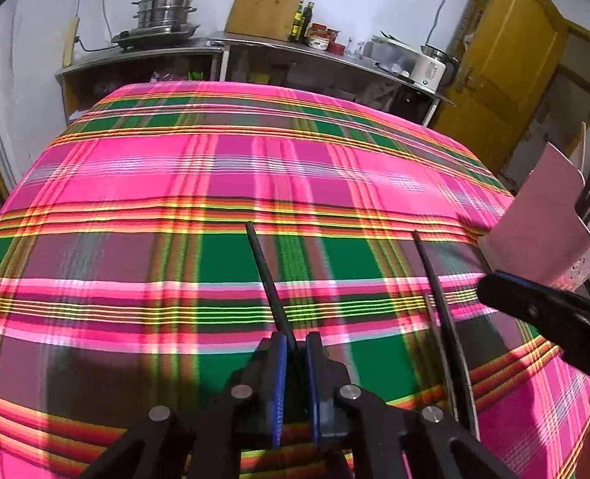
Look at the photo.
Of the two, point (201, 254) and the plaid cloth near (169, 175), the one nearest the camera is point (201, 254).
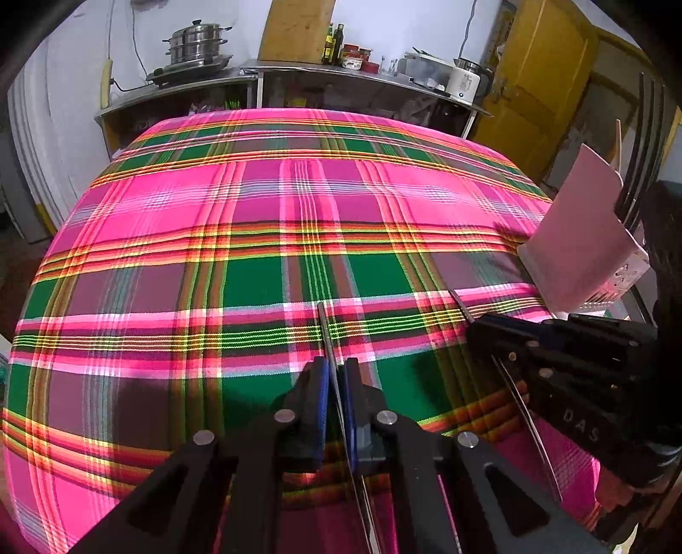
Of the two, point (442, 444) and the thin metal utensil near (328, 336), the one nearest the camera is point (442, 444).
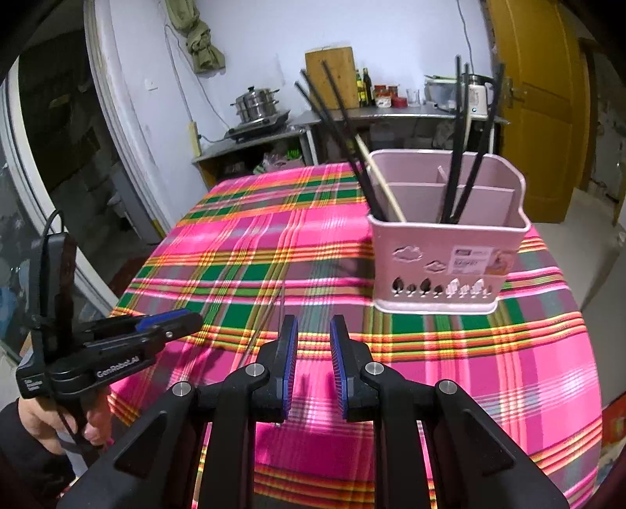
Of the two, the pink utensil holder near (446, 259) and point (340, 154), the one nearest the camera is the pink utensil holder near (446, 259).
